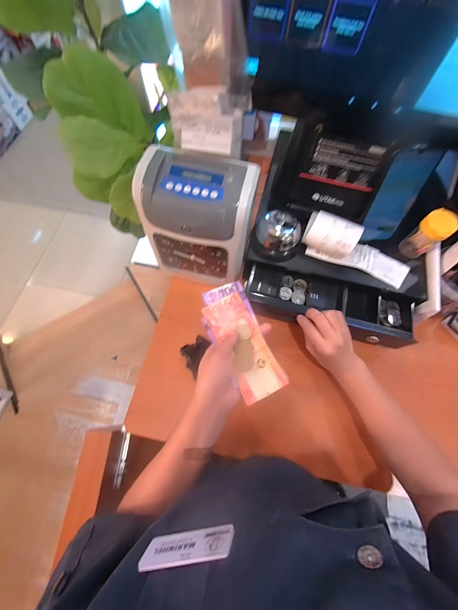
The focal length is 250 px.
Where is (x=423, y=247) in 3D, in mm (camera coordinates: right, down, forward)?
(340, -100, 435)

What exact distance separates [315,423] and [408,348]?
23.8cm

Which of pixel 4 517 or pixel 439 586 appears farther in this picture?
pixel 4 517

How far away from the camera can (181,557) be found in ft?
0.618

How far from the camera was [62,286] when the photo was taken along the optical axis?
5.200ft

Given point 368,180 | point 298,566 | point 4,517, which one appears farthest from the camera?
point 4,517

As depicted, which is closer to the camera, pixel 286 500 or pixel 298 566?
pixel 298 566

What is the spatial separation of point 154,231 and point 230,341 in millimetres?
232

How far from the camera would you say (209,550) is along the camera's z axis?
7.38 inches

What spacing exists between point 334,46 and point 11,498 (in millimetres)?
1755

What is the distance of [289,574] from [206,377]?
19.0 cm

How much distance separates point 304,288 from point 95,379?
121.8cm

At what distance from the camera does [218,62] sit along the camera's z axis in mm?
290

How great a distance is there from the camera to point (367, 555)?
190 millimetres

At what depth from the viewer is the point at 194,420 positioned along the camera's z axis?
315 millimetres

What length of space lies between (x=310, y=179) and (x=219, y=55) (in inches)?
8.43

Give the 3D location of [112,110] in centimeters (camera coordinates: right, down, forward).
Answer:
(-19.1, -31.9, 40.7)

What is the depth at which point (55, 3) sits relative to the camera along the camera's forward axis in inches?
18.35

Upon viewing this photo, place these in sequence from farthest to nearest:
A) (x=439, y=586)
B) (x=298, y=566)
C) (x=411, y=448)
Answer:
(x=411, y=448)
(x=439, y=586)
(x=298, y=566)

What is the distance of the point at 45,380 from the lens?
127.6 centimetres

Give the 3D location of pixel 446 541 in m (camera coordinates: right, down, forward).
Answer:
(0.232, 0.253, 0.265)

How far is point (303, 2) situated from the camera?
255 millimetres

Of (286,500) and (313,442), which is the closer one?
(286,500)
